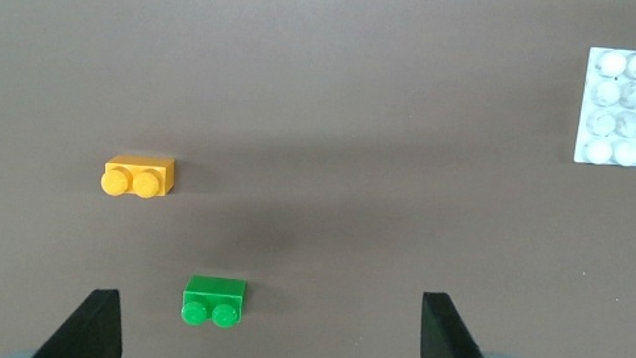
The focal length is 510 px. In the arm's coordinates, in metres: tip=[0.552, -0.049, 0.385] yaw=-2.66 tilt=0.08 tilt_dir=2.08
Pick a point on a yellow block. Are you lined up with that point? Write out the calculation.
Yellow block: at (141, 177)
Spot straight below the gripper: (295, 108)
Offset right in the image ≈ -0.154 m
Offset up in the image ≈ -0.057 m
Image right, in the arm's axes = (cos(yaw), sin(yaw)) = (cos(-2.66), sin(-2.66)) = (-0.886, -0.463)
Image up, in the arm's axes = (-sin(yaw), cos(yaw)) = (0.463, -0.886)
Move = offset right * image right + offset up * image up = -0.154 * (-0.886, -0.463) + (-0.057) * (0.463, -0.886) = (0.110, 0.122) m
Goal = tip + move = (0.552, -0.049) + (0.110, 0.122) = (0.662, 0.073) m
Distance to move = sqrt(0.110^2 + 0.122^2) = 0.164 m
Lined up (within 0.02 m)? 0.164 >= 0.02, so no
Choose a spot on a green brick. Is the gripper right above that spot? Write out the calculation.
Green brick: at (212, 296)
Spot straight below the gripper: (295, 108)
Offset right in the image ≈ -0.092 m
Offset up in the image ≈ -0.195 m
Image right, in the arm's axes = (cos(yaw), sin(yaw)) = (cos(-2.66), sin(-2.66)) = (-0.886, -0.463)
Image up, in the arm's axes = (-sin(yaw), cos(yaw)) = (0.463, -0.886)
Move = offset right * image right + offset up * image up = -0.092 * (-0.886, -0.463) + (-0.195) * (0.463, -0.886) = (-0.009, 0.215) m
Goal = tip + move = (0.552, -0.049) + (-0.009, 0.215) = (0.543, 0.166) m
Distance to move = sqrt((-0.009)^2 + 0.215^2) = 0.215 m
Lined up (within 0.02 m)? 0.215 >= 0.02, so no
